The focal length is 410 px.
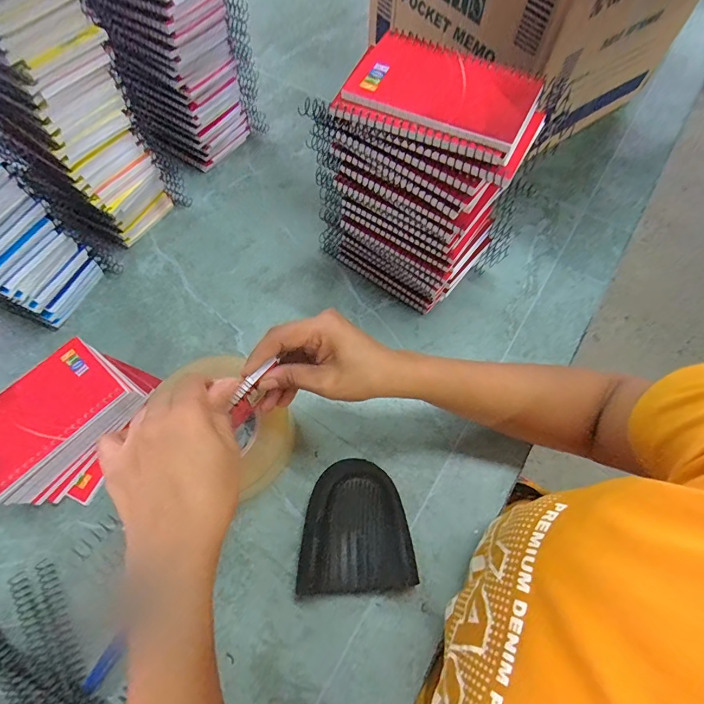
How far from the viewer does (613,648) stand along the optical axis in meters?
0.182

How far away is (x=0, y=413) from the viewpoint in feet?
1.170

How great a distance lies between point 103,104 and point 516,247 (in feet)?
1.557

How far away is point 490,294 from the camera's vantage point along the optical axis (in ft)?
1.582

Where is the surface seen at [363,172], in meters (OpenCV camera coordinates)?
(0.010, -0.158, 0.361)

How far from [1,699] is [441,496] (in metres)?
0.389

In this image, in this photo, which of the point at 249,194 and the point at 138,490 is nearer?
the point at 138,490

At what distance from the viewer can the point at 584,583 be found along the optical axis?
0.207m

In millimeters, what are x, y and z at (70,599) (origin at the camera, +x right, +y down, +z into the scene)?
(-242, 212, 351)

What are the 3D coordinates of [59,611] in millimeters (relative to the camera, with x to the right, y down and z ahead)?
(-248, 220, 346)

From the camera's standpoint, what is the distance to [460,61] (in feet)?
1.013

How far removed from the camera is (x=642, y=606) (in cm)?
18.3

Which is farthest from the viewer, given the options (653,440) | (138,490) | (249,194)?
(249,194)

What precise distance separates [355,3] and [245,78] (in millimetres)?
363

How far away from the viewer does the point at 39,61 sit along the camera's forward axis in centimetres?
34.9

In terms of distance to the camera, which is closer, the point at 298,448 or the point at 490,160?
the point at 490,160

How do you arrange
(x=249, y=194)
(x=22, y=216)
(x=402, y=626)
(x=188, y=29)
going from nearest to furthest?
1. (x=402, y=626)
2. (x=22, y=216)
3. (x=188, y=29)
4. (x=249, y=194)

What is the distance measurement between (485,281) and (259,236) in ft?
0.929

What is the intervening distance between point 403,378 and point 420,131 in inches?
6.98

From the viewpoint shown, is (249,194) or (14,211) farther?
(249,194)

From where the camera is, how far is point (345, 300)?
0.475 m

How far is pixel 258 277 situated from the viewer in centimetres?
48.9

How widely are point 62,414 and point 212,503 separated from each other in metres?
0.225
